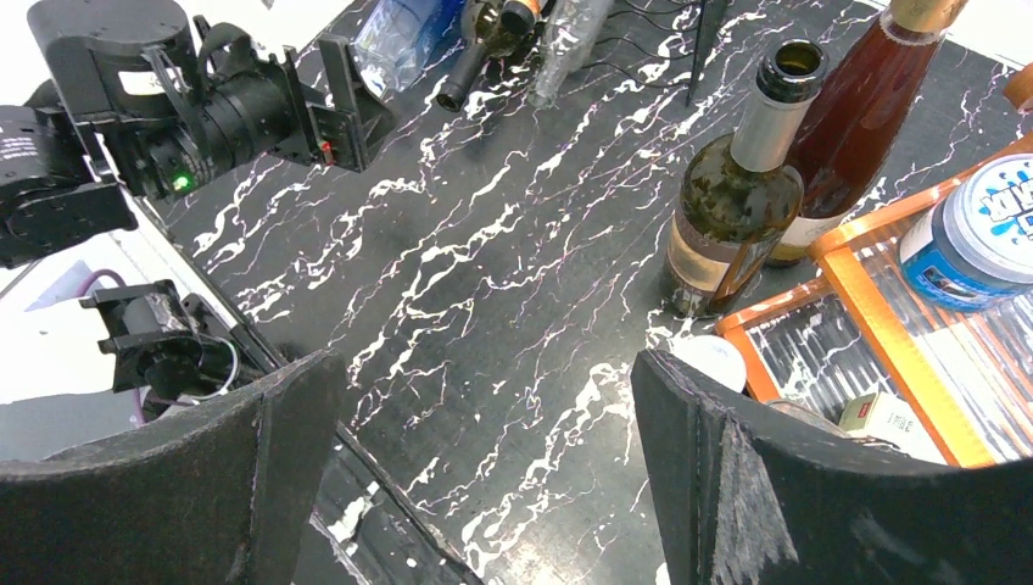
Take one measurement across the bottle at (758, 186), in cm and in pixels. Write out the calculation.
Actual size ≈ 6.9 cm
Endpoints: (702, 147), (797, 213)
Size in pixels = √((797 - 702)² + (213 - 147)²) = 116 px
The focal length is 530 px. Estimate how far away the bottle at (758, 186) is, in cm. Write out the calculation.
Depth = focal length × actual size / size in pixels = 530 × 6.9 / 116 = 31.5 cm
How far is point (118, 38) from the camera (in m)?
0.27
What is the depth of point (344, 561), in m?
0.48
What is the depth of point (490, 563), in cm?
45.7
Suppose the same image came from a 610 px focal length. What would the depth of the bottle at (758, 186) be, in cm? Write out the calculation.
Depth = focal length × actual size / size in pixels = 610 × 6.9 / 116 = 36.3 cm
